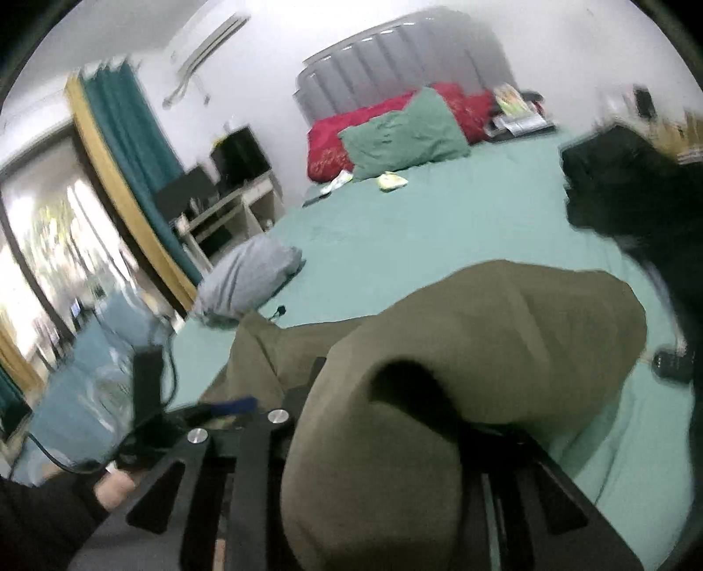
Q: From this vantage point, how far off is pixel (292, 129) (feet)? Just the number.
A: 6.3
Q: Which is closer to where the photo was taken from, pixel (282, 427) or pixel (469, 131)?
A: pixel (282, 427)
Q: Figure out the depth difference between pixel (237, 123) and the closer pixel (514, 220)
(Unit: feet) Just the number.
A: 4.4
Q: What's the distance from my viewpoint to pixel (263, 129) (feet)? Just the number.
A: 6.5
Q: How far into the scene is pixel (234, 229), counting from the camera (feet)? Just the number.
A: 6.9
